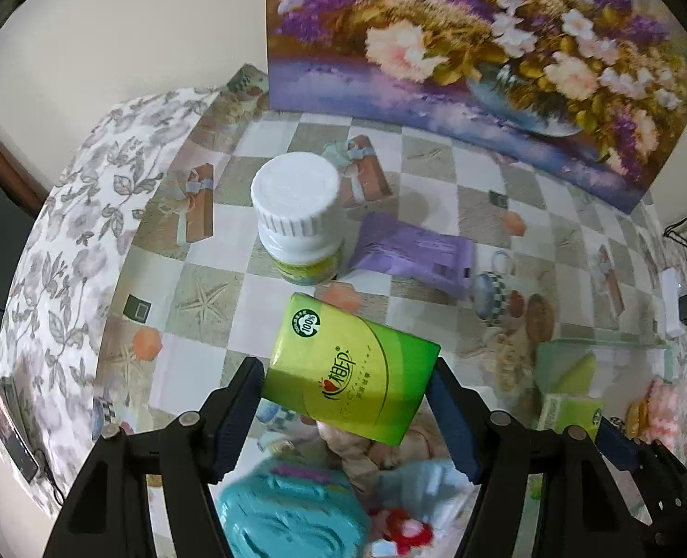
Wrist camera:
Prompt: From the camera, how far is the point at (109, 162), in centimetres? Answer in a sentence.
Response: The distance between the lens and the point at (109, 162) is 29.3 cm.

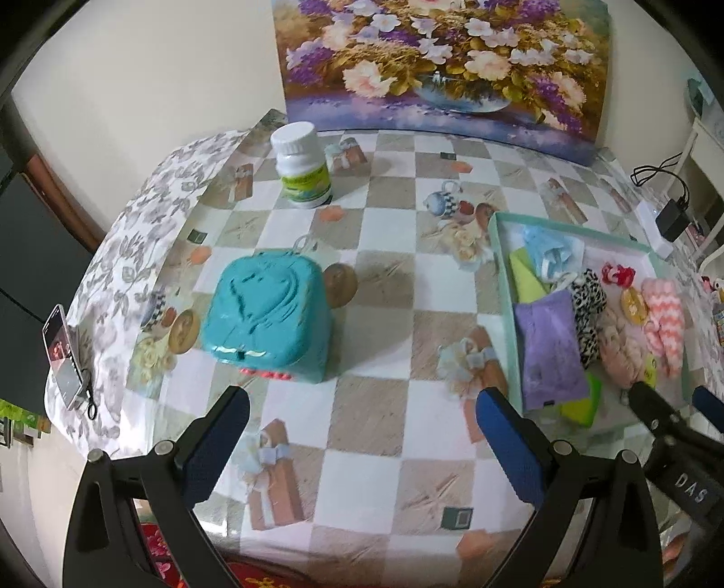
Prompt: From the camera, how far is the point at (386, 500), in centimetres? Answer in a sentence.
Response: The distance between the lens and the point at (386, 500) is 18.2 cm.

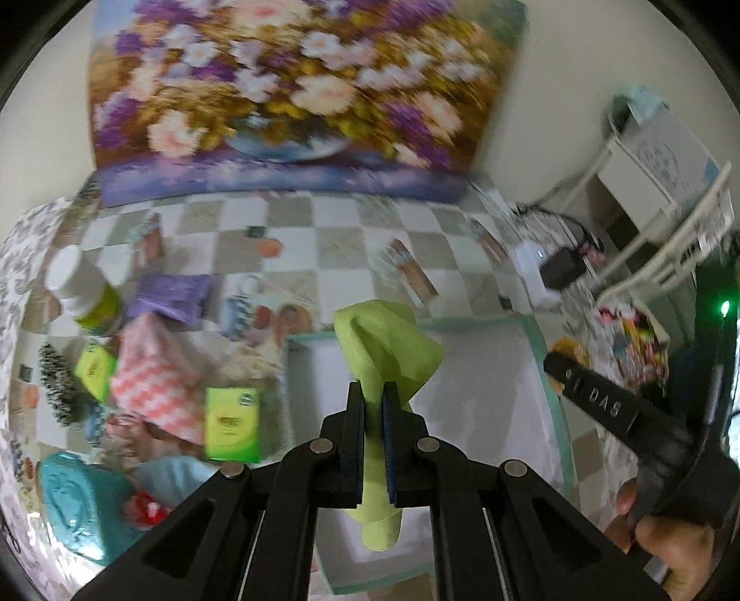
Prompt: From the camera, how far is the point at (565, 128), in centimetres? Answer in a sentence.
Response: The distance between the lens and the point at (565, 128) is 38.2 cm.

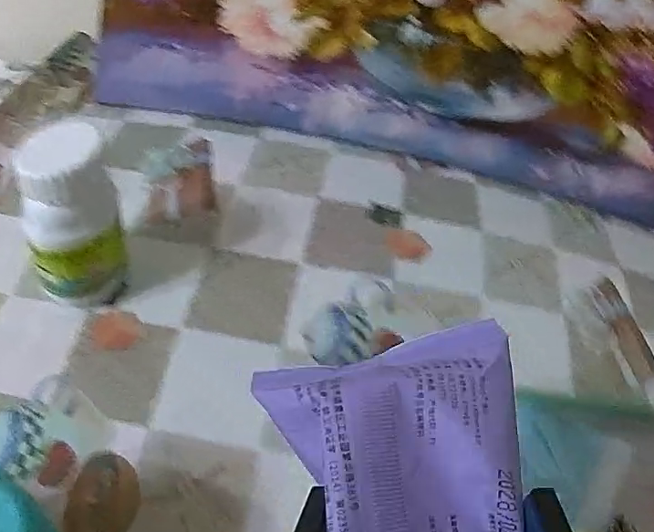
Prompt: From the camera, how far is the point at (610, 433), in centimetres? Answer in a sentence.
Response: The distance between the lens and the point at (610, 433) is 30.1 cm.

